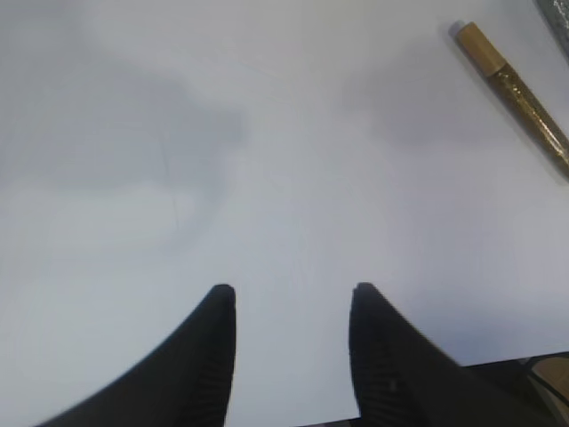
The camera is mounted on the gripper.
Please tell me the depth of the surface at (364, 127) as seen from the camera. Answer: 10.1 in
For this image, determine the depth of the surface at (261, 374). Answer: 10.7 in
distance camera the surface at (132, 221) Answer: 9.9 in
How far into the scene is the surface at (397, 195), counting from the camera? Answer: 10.4 in
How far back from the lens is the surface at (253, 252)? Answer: 10.3 in
